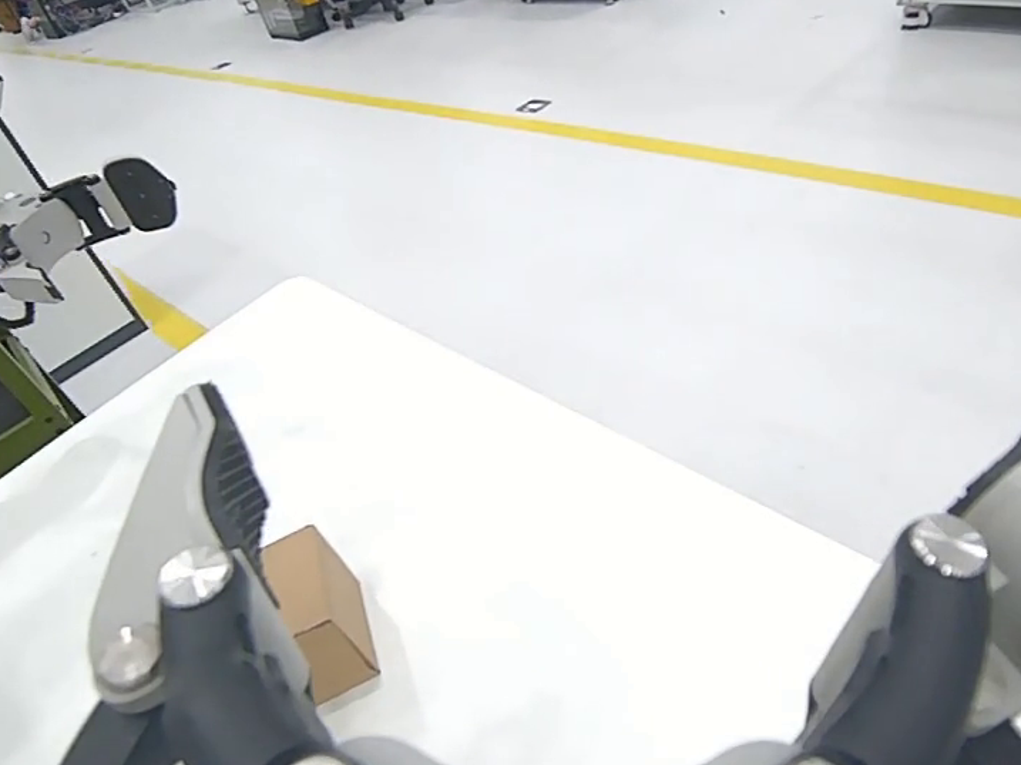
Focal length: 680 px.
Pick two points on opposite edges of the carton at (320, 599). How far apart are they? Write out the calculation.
True size ≈ 11.5 cm
Edges: (293, 532), (357, 689)
Apparent size = √((357 - 293)² + (689 - 532)²) = 170 px
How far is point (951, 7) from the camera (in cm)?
297.8
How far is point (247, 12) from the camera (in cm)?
434.2
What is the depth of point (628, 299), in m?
1.687
